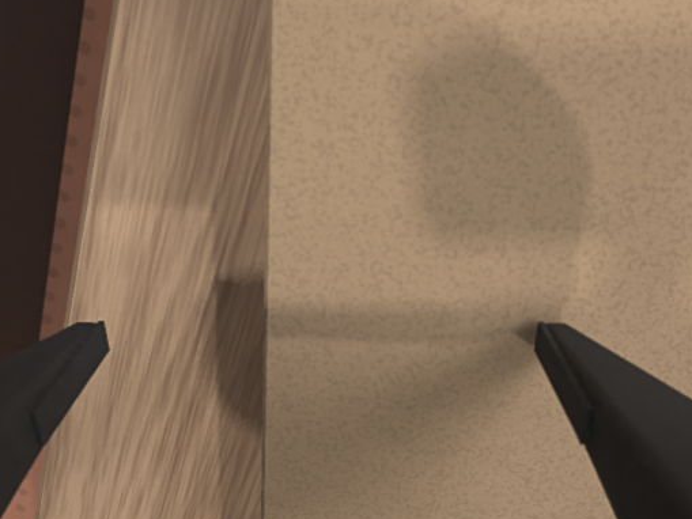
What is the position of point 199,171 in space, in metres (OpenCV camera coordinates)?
(-0.033, -0.020, 0.128)

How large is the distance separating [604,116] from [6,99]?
0.823 m

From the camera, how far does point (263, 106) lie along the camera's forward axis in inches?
4.76

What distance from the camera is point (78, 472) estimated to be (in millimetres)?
169

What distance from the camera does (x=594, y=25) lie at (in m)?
0.079

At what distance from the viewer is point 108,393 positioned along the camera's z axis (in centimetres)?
15.6

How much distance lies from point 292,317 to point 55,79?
886mm

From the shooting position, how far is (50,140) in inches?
34.87

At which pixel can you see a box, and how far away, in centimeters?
(543, 178), 8.9 centimeters

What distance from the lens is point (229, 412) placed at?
0.516ft

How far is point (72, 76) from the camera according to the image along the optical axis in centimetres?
88.4

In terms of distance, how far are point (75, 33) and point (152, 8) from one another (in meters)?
0.868

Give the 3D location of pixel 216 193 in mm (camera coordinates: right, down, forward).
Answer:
(-29, -15, 130)

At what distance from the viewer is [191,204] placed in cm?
13.2
